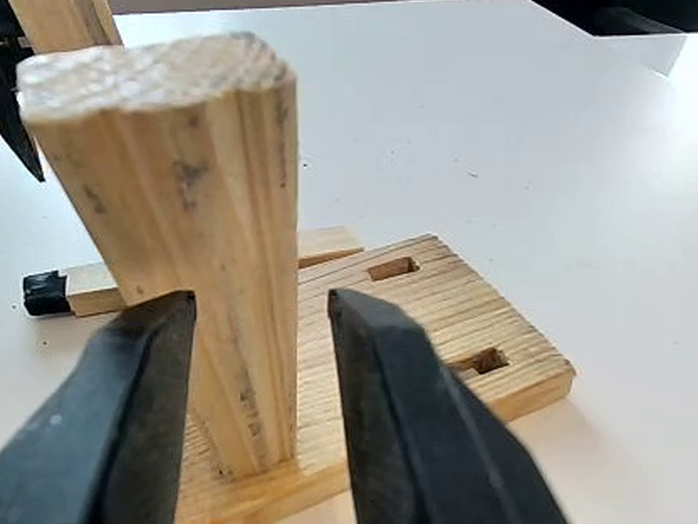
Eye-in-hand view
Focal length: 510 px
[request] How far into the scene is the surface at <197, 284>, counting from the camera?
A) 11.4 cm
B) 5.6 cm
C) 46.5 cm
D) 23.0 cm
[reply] A
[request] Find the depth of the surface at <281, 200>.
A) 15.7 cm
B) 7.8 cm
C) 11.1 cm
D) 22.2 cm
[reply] C
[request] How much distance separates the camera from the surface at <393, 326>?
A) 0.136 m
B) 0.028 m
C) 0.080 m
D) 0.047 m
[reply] C
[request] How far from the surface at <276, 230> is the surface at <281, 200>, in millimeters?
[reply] 8 mm.
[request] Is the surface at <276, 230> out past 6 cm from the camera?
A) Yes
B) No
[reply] A
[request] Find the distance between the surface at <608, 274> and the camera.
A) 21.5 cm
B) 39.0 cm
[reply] B
